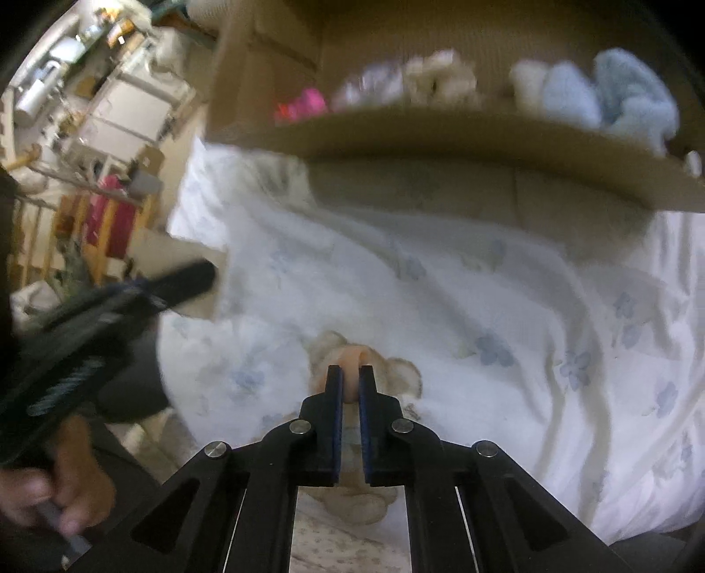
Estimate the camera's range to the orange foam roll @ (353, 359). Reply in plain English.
Around 148 millimetres.
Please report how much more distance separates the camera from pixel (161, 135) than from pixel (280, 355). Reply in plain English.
by 1467 millimetres
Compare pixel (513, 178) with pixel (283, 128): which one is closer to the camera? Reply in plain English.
Looks like pixel (283, 128).
